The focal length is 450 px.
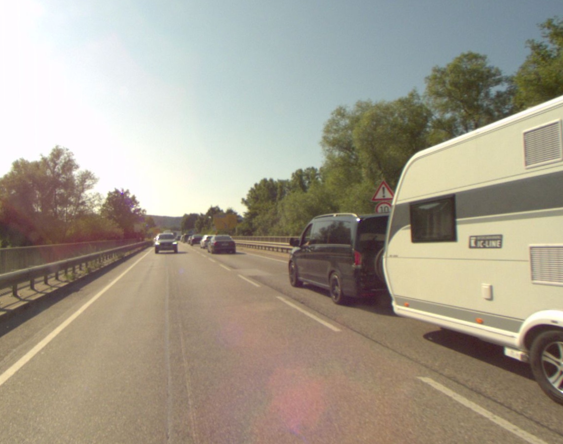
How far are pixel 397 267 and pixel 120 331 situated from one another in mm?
4518

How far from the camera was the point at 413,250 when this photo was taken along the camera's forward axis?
21.3 ft

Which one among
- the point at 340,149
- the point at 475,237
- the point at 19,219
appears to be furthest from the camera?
the point at 19,219

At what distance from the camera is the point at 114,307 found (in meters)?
9.57

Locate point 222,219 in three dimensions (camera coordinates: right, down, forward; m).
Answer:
(-10.99, -0.39, 78.30)

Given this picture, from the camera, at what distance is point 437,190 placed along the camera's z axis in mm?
5966

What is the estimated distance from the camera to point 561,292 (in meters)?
4.38

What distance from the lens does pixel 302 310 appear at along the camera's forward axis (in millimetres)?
9522

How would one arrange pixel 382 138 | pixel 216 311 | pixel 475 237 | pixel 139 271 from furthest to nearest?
pixel 382 138, pixel 139 271, pixel 216 311, pixel 475 237

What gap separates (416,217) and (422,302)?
3.53 feet

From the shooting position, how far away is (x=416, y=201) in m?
6.39

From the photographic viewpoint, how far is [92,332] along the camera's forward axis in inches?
279

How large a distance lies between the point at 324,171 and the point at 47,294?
39.7 meters

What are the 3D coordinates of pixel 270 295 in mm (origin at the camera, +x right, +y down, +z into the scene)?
(-415, 1837, 11469)

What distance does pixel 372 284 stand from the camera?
851 centimetres

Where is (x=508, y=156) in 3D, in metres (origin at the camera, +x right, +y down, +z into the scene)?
(1.93, -0.58, 4.86)

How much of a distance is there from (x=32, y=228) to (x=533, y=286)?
53.1 metres

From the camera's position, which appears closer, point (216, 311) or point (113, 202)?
point (216, 311)

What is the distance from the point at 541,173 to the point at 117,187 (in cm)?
7518

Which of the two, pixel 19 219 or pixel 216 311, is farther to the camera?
pixel 19 219

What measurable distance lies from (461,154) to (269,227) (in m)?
39.1

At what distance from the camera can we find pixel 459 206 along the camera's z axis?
18.2ft

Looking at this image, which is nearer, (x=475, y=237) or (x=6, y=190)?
(x=475, y=237)
